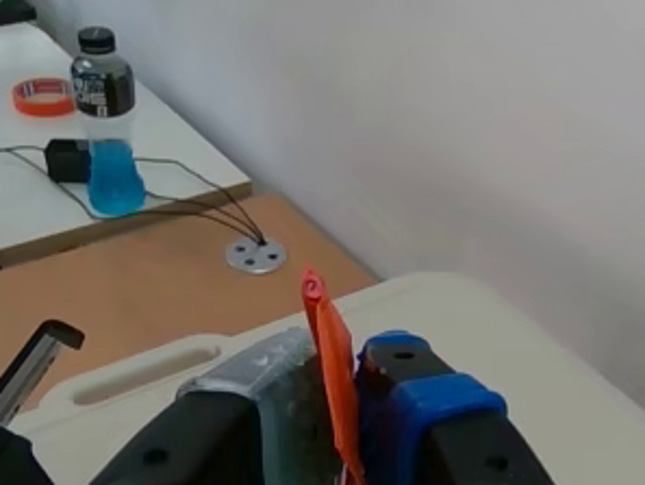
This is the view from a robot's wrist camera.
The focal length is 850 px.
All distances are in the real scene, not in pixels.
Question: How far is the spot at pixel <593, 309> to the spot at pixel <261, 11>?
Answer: 57.5 centimetres.

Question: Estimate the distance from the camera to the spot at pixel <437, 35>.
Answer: 84.2 centimetres.

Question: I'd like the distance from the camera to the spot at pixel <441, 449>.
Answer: 9.1 centimetres.

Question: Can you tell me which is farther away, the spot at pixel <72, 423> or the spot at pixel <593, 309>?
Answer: The spot at pixel <593, 309>.

